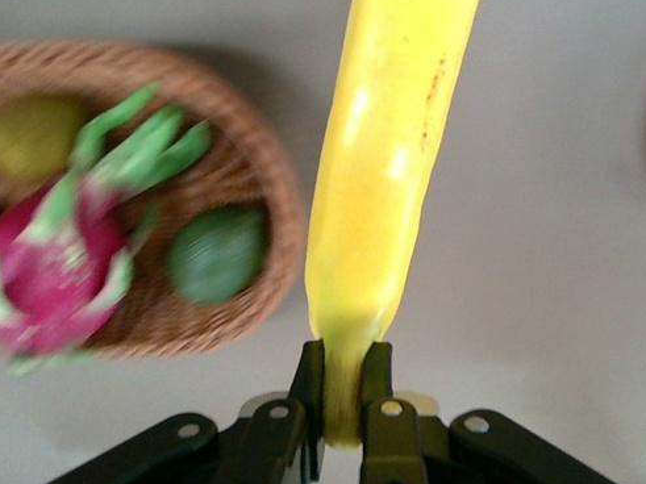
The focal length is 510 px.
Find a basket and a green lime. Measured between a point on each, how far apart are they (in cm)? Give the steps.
Basket: at (244, 169), depth ≈ 40.0 cm
Green lime: at (215, 257), depth ≈ 36.7 cm
Gap across the image ≈ 6.6 cm
Depth gap = 40.0 - 36.7 = 3.3 cm
Straight-line distance = √(gap across the image² + depth gap²) = √(6.6² + 3.3²) = 7.4 cm
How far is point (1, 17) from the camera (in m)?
0.377
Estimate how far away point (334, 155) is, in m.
0.142
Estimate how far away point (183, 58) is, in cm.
38.6
